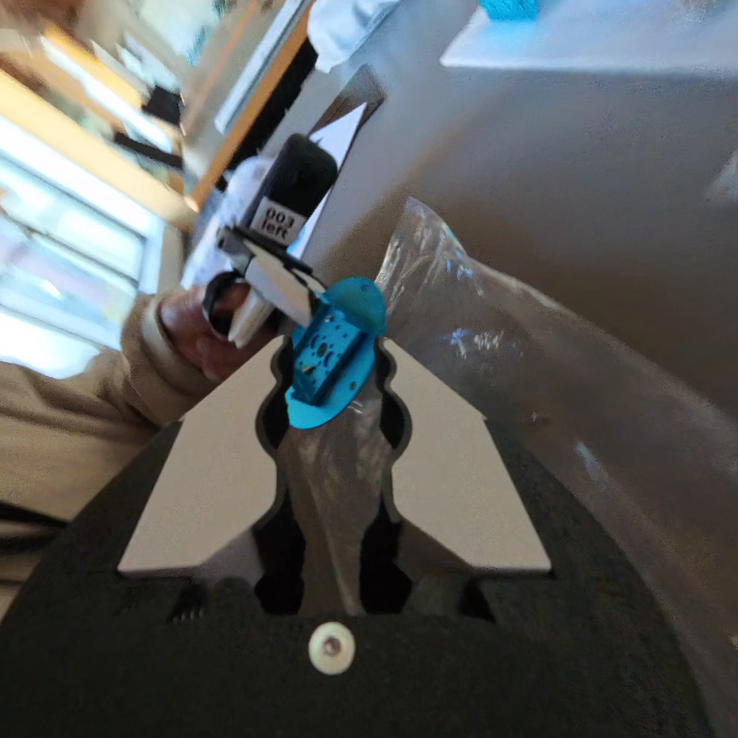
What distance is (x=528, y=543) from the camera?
0.068m

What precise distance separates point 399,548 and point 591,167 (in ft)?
0.722

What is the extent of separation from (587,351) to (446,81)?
0.944ft

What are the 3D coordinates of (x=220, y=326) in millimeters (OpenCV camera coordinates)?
(-100, -28, 252)

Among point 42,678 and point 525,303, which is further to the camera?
point 525,303

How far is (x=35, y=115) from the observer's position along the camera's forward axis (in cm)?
347.4

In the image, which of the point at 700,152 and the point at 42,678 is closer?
the point at 42,678

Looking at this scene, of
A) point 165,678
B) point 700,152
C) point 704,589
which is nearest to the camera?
point 165,678

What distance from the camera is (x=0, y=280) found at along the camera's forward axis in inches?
94.77

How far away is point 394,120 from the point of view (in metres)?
0.378

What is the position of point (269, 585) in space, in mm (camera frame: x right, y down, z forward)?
(-61, 132, 226)

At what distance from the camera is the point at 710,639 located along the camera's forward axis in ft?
0.385

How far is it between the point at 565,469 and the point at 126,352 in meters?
0.350

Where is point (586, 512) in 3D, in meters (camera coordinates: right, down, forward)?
(0.040, 0.027, 0.074)

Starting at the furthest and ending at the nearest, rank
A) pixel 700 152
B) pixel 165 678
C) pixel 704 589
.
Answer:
pixel 700 152 → pixel 704 589 → pixel 165 678

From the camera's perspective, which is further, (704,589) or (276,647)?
(704,589)

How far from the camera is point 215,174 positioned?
3.264 feet

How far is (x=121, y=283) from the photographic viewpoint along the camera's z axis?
3.444 m

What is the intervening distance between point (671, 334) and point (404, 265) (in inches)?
6.10

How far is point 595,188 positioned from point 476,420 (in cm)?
17.0

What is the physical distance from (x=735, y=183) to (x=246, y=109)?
3.468 ft

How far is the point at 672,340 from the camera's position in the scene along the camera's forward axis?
0.510 feet

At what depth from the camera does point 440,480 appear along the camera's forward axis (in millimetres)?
79
